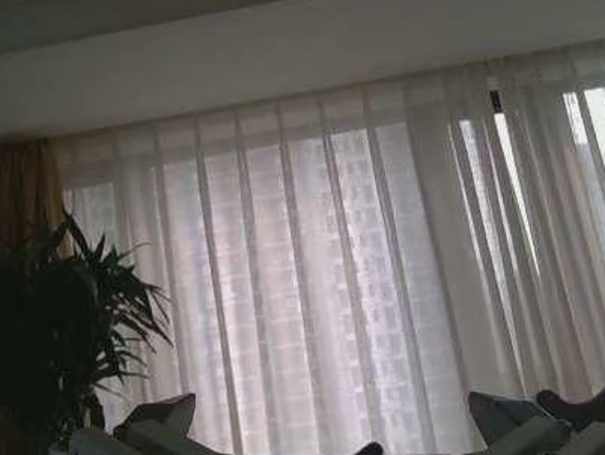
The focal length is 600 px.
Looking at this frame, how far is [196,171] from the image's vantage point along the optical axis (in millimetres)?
2611

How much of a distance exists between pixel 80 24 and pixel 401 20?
101.7 centimetres

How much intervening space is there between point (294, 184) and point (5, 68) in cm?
116.5

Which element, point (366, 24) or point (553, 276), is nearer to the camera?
point (366, 24)

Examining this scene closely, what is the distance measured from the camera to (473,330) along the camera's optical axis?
7.746 ft

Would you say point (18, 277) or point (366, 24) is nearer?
point (18, 277)

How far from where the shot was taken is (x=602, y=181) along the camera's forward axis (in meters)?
2.486

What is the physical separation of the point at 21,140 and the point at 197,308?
3.397 feet

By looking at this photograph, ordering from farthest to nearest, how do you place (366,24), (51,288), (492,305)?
(492,305) > (366,24) > (51,288)

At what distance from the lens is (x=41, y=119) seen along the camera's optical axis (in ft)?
7.612

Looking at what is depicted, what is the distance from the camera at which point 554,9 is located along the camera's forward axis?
6.982 feet

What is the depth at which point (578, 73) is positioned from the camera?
8.551ft

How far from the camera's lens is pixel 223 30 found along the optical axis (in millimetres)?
1902

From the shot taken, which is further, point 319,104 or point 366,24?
point 319,104

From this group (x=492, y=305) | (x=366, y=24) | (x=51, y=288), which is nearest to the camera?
(x=51, y=288)

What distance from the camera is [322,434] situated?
230.5 centimetres

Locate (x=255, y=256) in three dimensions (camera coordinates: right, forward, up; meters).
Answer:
(-0.201, 2.497, -0.125)

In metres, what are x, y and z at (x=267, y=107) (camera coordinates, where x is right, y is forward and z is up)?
(-0.157, 2.653, 0.525)

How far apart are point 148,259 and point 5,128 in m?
0.754

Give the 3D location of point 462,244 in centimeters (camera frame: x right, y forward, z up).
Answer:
(66.1, 244.7, -7.2)

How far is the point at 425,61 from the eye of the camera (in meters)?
2.390

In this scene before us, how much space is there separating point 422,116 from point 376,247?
612mm

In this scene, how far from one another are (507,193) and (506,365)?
71.2 cm
